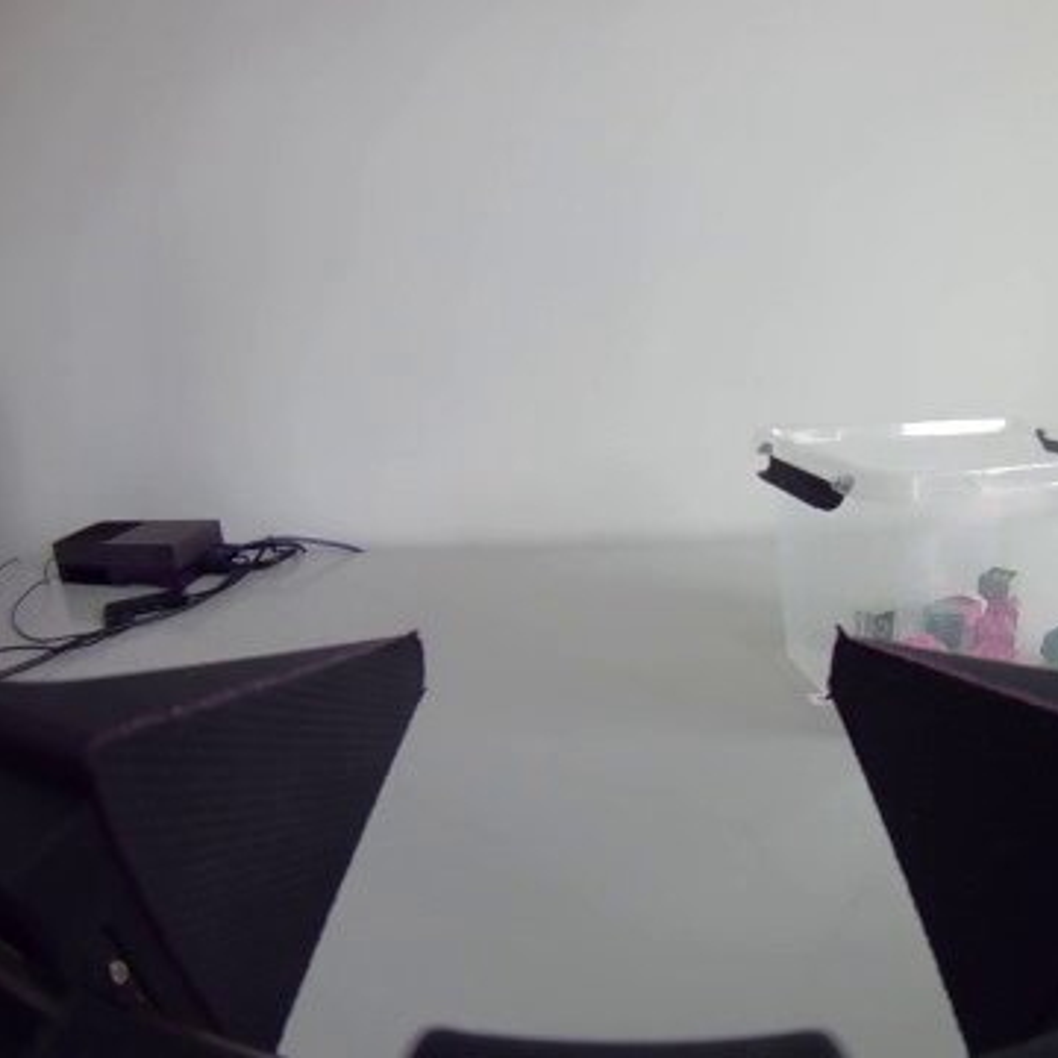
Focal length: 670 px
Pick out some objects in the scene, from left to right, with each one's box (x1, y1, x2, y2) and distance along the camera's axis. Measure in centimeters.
- black box: [53, 520, 223, 588]; 65.1 cm
- green block: [852, 608, 896, 641]; 38.7 cm

